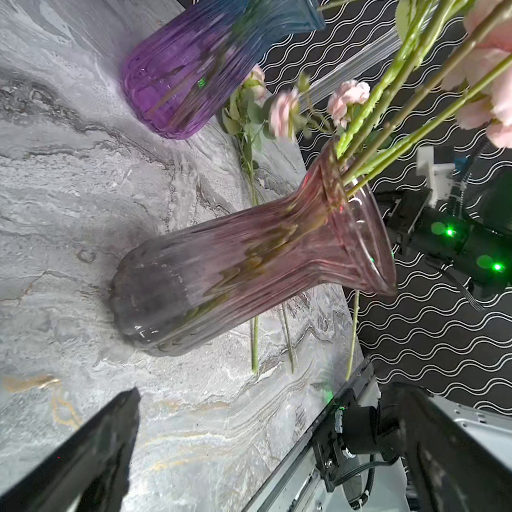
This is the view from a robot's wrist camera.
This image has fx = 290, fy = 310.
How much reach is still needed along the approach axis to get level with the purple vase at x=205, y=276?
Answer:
10.6 centimeters
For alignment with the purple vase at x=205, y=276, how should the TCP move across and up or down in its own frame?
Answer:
left by 4.7 centimeters and down by 2.2 centimeters
